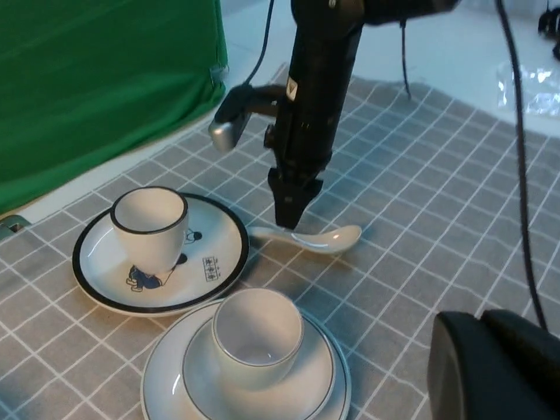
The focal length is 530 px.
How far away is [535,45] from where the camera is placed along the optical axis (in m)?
1.09

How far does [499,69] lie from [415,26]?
0.23 meters

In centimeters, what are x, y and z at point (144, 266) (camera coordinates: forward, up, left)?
(54.6, -5.9, 14.1)

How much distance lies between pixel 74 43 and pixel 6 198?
20.4 centimetres

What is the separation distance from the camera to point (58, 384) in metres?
0.47

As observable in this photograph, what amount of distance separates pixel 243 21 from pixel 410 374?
2.870 feet

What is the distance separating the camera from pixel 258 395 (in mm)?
454

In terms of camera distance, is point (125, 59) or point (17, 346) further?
point (125, 59)

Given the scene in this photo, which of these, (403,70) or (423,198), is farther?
(403,70)

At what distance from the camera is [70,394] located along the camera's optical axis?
1.506 ft

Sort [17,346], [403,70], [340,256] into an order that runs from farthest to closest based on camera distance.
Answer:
[403,70] → [340,256] → [17,346]

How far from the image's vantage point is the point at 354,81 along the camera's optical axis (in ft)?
3.07

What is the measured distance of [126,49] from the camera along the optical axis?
2.281 feet

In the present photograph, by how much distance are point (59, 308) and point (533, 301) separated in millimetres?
496

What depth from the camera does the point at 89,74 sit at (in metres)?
0.67

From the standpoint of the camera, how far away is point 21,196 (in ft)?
2.12

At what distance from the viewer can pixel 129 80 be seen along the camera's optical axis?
72.3 centimetres

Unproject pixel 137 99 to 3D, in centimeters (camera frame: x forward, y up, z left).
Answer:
(74.5, 15.6, 20.1)

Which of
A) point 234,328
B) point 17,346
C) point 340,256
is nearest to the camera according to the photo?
point 234,328

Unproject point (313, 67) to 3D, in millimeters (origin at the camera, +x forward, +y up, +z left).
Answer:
(459, 124, -29)

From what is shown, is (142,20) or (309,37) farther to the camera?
(142,20)

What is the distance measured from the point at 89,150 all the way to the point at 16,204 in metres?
0.12

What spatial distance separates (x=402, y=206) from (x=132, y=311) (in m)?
0.36
